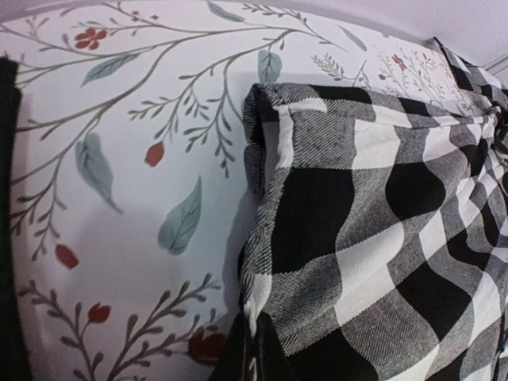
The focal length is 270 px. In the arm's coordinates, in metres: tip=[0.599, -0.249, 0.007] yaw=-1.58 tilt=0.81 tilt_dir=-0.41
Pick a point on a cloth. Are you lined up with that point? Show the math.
Cloth: pixel (375, 267)
Where the gripper would land if lowered vertically: (247, 321)
Offset right in the picture ≈ 0.061 m
Offset up in the picture ≈ 0.019 m
Picture right, in the arm's axes = (cos(yaw), sin(yaw)) = (cos(-1.58), sin(-1.58)) = (-0.009, -1.000)
Picture up, in the arm's axes = (-sin(yaw), cos(yaw)) = (1.000, -0.009)
Move = offset right × picture right + offset up × picture up = 0.061 × (-0.009, -1.000) + 0.019 × (1.000, -0.009) = (0.018, -0.061) m
Goal = tip + move = (0.599, -0.249) + (0.018, -0.061) = (0.617, -0.310) m
Length of the move = √(0.018² + (-0.061)²) = 0.064 m
Lined up (within 0.02 m)? 0.064 ≥ 0.02, so no
